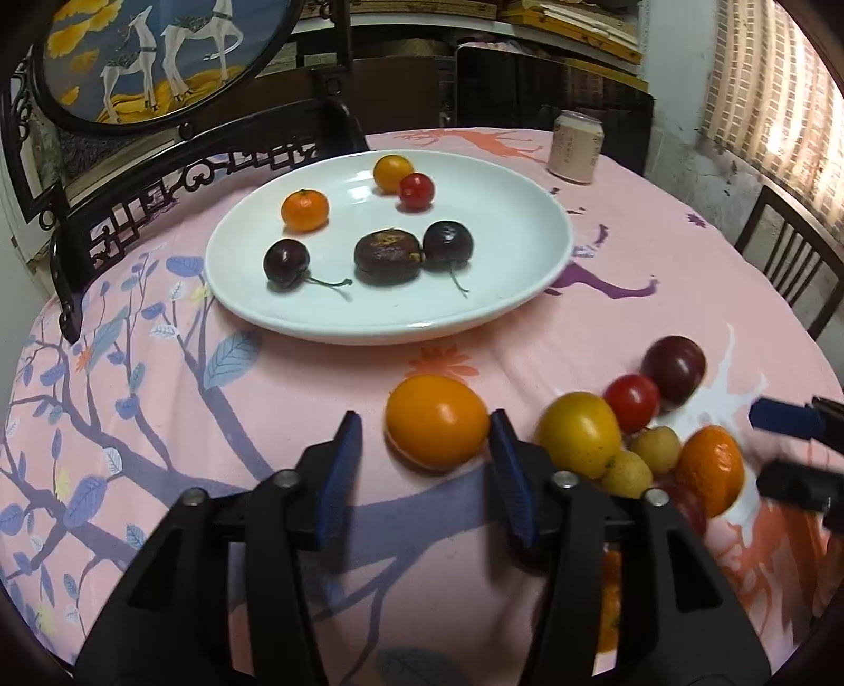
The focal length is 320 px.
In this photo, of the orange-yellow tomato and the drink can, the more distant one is the drink can.
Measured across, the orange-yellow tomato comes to 3.9 cm.
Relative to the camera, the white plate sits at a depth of 13.7 cm.
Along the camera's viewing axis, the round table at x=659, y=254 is 24.4 cm out.
